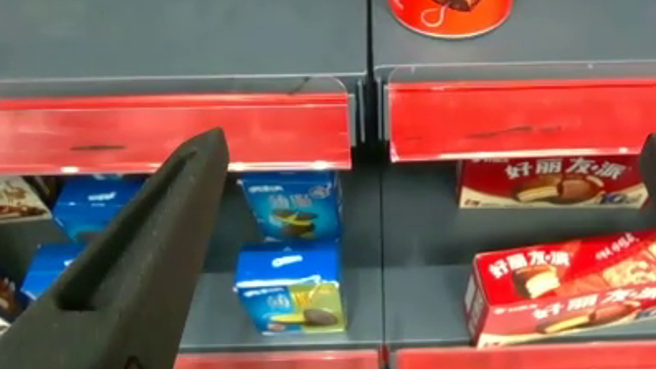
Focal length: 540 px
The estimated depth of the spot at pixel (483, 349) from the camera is 583 millimetres.
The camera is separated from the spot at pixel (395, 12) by 284 millimetres.
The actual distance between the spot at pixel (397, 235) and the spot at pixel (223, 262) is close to 212 millimetres.
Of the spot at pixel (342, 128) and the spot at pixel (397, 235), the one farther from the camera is the spot at pixel (397, 235).
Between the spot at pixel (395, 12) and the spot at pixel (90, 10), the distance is 167 millimetres.
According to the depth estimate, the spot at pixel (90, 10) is 310 millimetres from the camera.
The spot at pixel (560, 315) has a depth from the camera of 532 millimetres.
